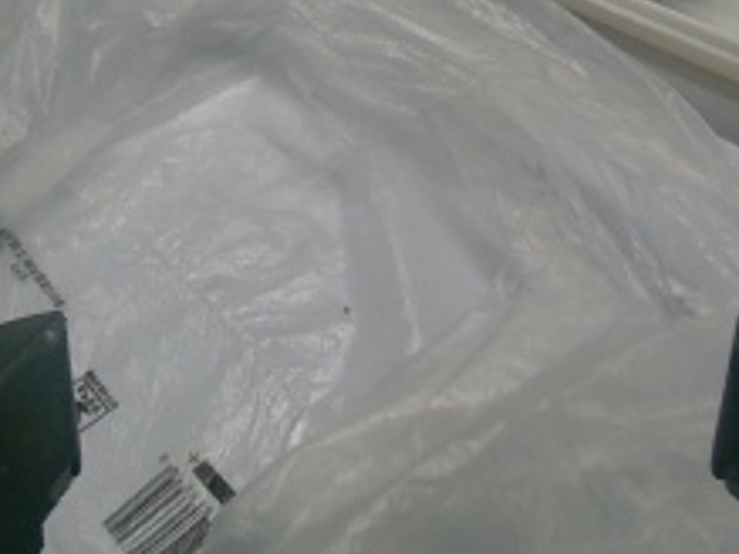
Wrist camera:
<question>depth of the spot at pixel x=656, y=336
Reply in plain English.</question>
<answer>195 millimeters or so.</answer>
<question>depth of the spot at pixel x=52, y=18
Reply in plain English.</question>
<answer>240 millimeters or so.</answer>
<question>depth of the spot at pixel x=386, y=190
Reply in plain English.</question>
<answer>231 millimeters or so.</answer>
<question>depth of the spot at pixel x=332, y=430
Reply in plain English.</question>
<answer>177 millimeters or so.</answer>
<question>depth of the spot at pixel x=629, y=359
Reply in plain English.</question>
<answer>191 millimeters or so.</answer>
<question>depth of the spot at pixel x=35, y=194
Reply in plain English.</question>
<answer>226 millimeters or so.</answer>
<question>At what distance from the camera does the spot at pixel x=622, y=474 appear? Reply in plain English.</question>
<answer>Estimated at 172 millimeters.</answer>
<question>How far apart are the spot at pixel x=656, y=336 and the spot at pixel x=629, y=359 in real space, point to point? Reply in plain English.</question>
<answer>I'd say 11 millimeters.</answer>
